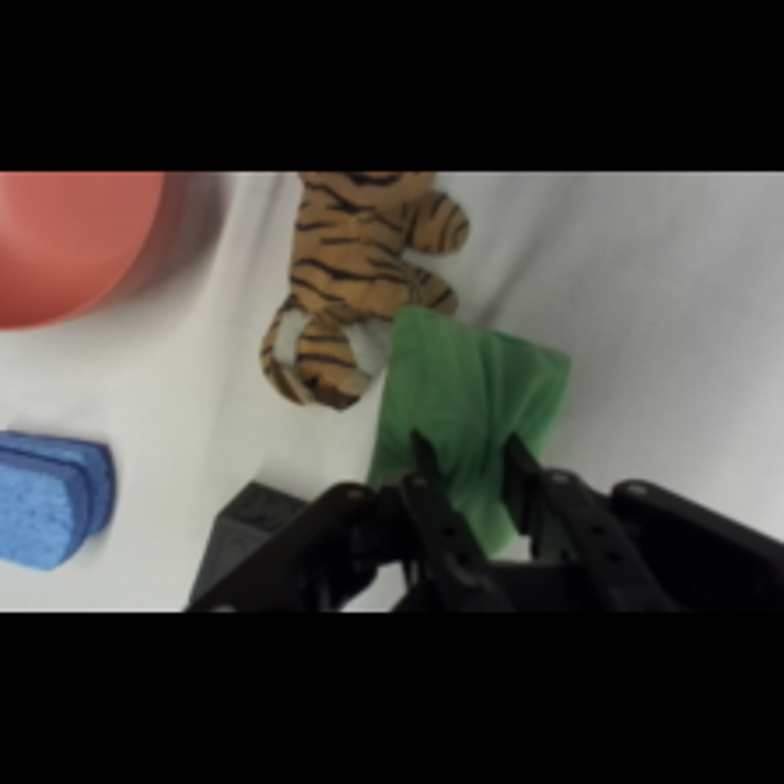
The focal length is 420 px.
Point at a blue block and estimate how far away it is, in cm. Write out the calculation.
Location: (54, 498)
Opposite edges: (45, 460), (45, 568)
Apparent span = 568 - 460 = 108 px
Real span ~ 6.4 cm
Depth = focal length * real span / apparent span = 420 * 6.4 / 108 = 24.9 cm
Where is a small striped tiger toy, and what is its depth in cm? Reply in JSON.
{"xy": [358, 281], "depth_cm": 19.0}
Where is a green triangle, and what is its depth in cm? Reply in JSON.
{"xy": [470, 421], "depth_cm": 14.8}
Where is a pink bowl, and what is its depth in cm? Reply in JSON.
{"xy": [78, 246], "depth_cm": 25.6}
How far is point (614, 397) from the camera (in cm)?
25.2
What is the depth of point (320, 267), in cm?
19.5
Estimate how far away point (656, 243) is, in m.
0.238
